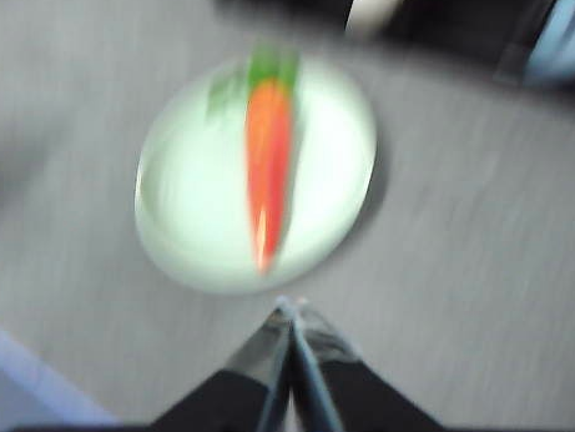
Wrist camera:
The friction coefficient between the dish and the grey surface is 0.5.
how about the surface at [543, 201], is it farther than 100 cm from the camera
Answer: No
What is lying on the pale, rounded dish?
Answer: An orange carrot with a green top
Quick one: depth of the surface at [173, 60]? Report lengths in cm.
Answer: It's about 58 cm away.
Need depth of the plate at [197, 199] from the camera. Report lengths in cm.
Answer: About 48 cm from the camera.
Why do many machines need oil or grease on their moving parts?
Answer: It reduces friction and wear where the parts rub together.
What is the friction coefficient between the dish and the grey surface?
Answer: The friction coefficient between the dish and the grey surface is 0.5.
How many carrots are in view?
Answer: One
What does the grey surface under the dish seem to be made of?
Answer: Possibly fabric, but it's too blurry to be sure
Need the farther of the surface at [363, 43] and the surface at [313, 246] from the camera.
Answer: My answer is the surface at [363, 43].
